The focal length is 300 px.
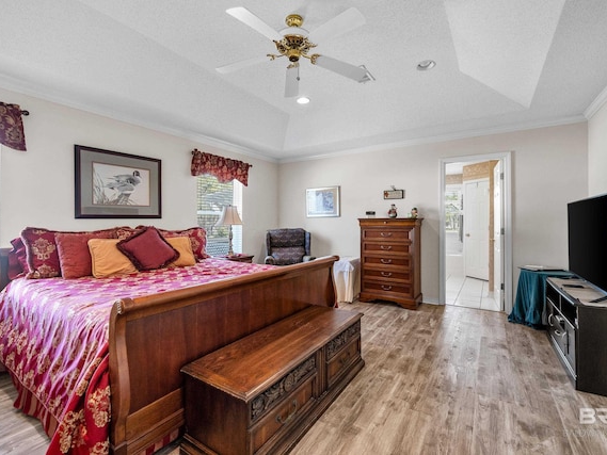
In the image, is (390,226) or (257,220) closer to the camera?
(390,226)

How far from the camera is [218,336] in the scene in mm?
1788

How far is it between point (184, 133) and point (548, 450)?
4567 millimetres

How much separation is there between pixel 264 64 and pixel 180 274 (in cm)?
220

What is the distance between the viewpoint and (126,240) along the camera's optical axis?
291cm

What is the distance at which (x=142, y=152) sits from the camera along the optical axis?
3.63 metres

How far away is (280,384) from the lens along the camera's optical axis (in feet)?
5.05

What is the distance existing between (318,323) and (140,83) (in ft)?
9.24

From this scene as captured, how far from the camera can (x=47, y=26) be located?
2.23 metres

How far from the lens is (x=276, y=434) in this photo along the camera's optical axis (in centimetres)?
153

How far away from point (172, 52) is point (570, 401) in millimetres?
4163

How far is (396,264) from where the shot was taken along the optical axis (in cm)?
415

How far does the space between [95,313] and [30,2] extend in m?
2.21

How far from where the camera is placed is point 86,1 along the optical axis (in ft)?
6.89

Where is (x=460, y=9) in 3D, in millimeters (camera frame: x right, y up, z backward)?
(1112, 1547, -2065)

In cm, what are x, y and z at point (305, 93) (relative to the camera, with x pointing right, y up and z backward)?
(3, 160, -352)

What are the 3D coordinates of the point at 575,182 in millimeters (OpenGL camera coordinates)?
(3272, 538, -3476)

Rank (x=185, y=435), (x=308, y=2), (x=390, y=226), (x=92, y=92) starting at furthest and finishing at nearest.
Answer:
(x=390, y=226) → (x=92, y=92) → (x=308, y=2) → (x=185, y=435)

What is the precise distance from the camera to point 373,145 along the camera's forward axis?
472 cm

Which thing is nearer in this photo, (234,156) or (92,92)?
(92,92)

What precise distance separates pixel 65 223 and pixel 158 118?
5.00 ft

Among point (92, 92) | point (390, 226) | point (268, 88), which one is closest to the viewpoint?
point (92, 92)

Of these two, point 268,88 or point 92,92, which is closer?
point 92,92
